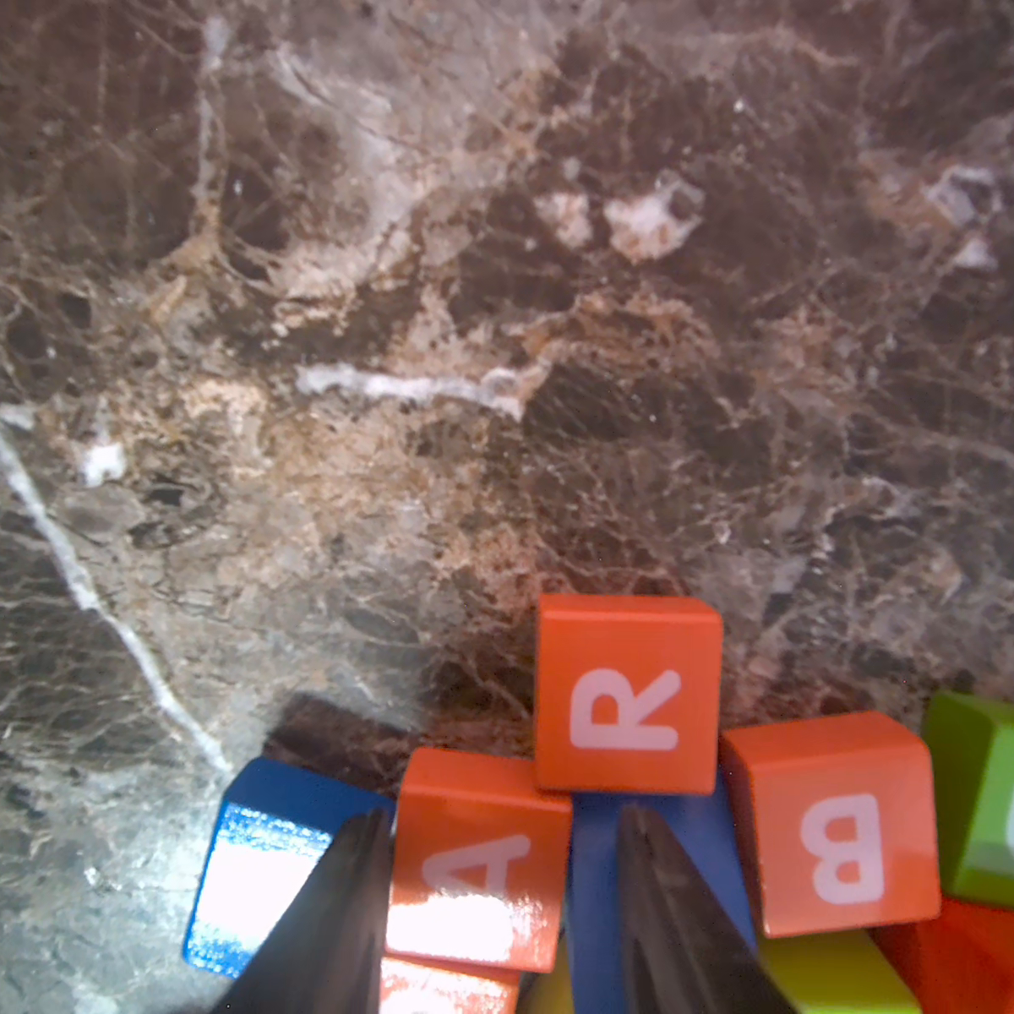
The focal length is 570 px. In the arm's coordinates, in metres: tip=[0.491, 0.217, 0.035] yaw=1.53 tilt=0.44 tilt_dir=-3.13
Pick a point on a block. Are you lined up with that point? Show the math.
Block: at (483, 860)
Going straight down, the gripper lands at: (497, 845)
Gap right in the picture ≈ -0.002 m
Gap up in the picture ≈ -0.002 m
Picture right, in the arm's axes = (cos(yaw), sin(yaw)) = (cos(1.53), sin(1.53)) = (0.041, 0.999)
Picture up, in the arm's axes = (-sin(yaw), cos(yaw)) = (-0.999, 0.041)
Move = gap right × picture right + gap up × picture up = -0.002 × (0.041, 0.999) + (-0.002) × (-0.999, 0.041) = (0.002, -0.002) m
Goal = tip + move = (0.491, 0.217) + (0.002, -0.002) = (0.493, 0.215) m
Distance to move = √(0.002² + (-0.002)²) = 0.003 m
Lined up (within 0.02 m)? 0.003 < 0.02, so yes
